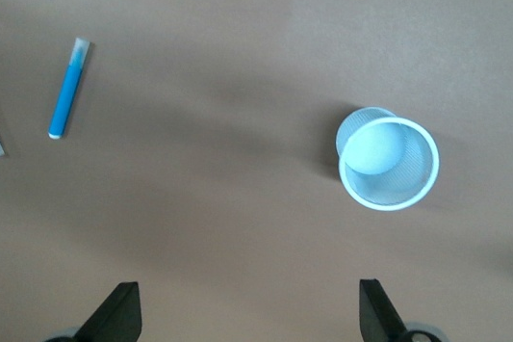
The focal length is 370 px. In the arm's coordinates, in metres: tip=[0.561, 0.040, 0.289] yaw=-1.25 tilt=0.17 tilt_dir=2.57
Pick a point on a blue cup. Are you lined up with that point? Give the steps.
Blue cup: pixel (389, 156)
Spot straight below the gripper: (296, 146)
Error right in the image ≈ 0.108 m
Error up in the image ≈ -0.010 m
Image right, in the arm's axes = (cos(yaw), sin(yaw)) = (cos(-1.25), sin(-1.25)) = (0.315, -0.949)
Image up, in the arm's axes = (-sin(yaw), cos(yaw)) = (0.949, 0.315)
Move = error right × image right + error up × image up = 0.108 × (0.315, -0.949) + (-0.010) × (0.949, 0.315) = (0.025, -0.106) m
New position = tip + move = (0.561, 0.040) + (0.025, -0.106) = (0.586, -0.066) m
Length of the move = √(0.025² + (-0.106)²) = 0.109 m
Lined up (within 0.02 m)? 0.109 ≥ 0.02, so no
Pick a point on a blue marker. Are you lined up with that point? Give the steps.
Blue marker: pixel (78, 55)
Spot straight below the gripper: (296, 146)
Error right in the image ≈ -0.260 m
Error up in the image ≈ 0.111 m
Image right, in the arm's axes = (cos(yaw), sin(yaw)) = (cos(-1.25), sin(-1.25)) = (0.315, -0.949)
Image up, in the arm's axes = (-sin(yaw), cos(yaw)) = (0.949, 0.315)
Move = error right × image right + error up × image up = -0.260 × (0.315, -0.949) + 0.111 × (0.949, 0.315) = (0.023, 0.282) m
New position = tip + move = (0.561, 0.040) + (0.023, 0.282) = (0.584, 0.322) m
Length of the move = √(0.023² + 0.282²) = 0.283 m
Lined up (within 0.02 m)? 0.283 ≥ 0.02, so no
